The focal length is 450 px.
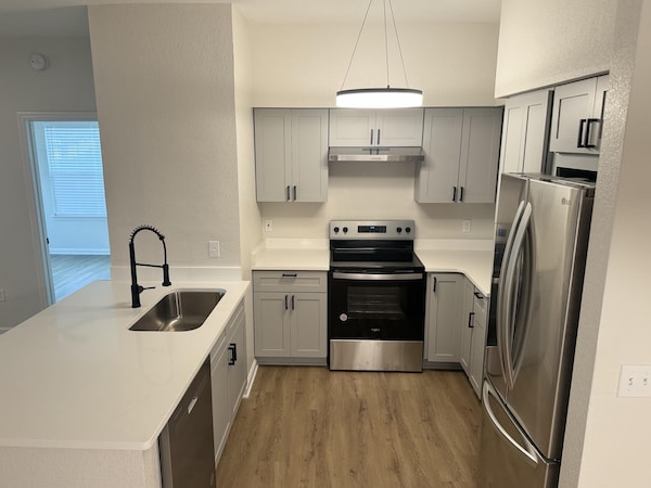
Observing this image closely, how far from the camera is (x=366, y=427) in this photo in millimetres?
2996

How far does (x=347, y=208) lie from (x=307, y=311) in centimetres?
105

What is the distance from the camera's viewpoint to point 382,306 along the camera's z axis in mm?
3641

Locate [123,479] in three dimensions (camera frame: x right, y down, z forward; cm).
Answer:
(-69, 81, 152)

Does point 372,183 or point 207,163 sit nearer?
point 207,163

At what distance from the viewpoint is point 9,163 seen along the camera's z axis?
3.96 metres

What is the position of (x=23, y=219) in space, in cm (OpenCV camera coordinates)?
(-280, -23, 407)

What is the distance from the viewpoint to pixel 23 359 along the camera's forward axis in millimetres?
1946

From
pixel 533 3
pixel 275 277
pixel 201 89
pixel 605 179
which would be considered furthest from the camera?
pixel 275 277

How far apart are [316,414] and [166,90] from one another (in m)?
2.42

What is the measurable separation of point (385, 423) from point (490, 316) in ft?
4.23

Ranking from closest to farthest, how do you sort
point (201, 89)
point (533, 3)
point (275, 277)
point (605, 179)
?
point (605, 179)
point (533, 3)
point (201, 89)
point (275, 277)

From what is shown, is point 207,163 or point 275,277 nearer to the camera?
point 207,163

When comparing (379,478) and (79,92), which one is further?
(79,92)

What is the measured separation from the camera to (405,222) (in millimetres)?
4038

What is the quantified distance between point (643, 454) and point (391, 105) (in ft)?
6.38

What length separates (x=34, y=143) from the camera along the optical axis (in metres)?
3.98

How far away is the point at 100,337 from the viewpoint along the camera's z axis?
219 cm

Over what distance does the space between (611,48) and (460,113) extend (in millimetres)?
2134

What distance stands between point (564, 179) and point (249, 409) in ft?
8.23

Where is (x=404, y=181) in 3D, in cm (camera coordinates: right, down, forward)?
(71, -56, 402)

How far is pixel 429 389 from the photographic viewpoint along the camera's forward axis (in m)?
3.48

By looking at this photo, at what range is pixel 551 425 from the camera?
1.70 m
